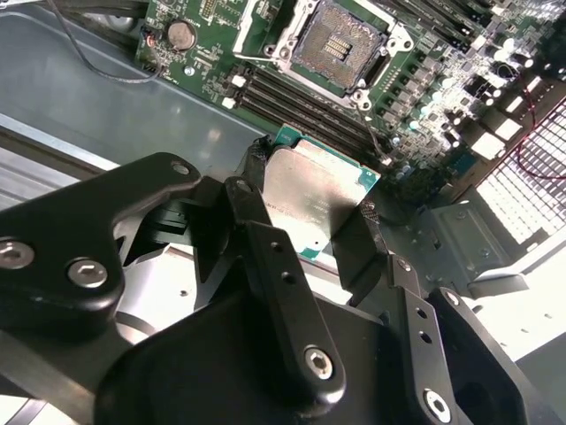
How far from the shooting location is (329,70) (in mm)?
286

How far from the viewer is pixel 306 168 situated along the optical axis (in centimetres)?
15.0

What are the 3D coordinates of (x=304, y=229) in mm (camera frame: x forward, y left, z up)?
(156, -10, -8)

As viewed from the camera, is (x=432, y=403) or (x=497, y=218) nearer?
(x=432, y=403)

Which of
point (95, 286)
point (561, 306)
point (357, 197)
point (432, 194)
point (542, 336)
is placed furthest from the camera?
point (542, 336)

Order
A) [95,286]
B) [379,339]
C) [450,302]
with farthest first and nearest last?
[450,302] → [379,339] → [95,286]

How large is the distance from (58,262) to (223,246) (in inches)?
1.91

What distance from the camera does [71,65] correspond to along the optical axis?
244mm

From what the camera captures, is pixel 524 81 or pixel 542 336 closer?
pixel 524 81

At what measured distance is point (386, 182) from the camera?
34.9cm

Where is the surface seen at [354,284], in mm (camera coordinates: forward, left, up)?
(135, -28, -28)

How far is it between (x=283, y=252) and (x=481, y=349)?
62 millimetres

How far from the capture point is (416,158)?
333mm

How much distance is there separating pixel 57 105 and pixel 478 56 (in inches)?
12.01

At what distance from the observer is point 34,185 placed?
395 millimetres

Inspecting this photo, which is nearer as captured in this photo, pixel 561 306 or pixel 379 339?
pixel 379 339

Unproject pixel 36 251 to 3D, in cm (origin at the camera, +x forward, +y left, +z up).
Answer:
(6.2, 4.4, -0.7)

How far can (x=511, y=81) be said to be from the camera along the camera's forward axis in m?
0.280

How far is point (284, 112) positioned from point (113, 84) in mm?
137

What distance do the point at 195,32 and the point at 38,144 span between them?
158mm

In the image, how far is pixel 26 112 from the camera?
17.7cm

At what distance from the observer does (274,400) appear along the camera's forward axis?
61 mm

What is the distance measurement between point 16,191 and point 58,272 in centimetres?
43.4
